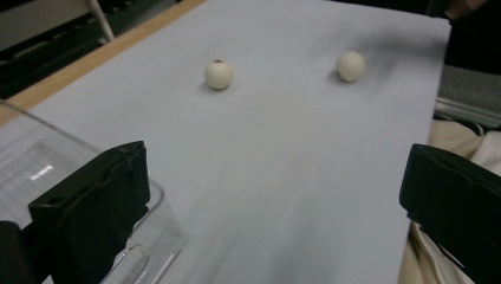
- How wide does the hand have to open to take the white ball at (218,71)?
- 3.9 centimeters
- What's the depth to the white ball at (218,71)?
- 35.2 centimeters
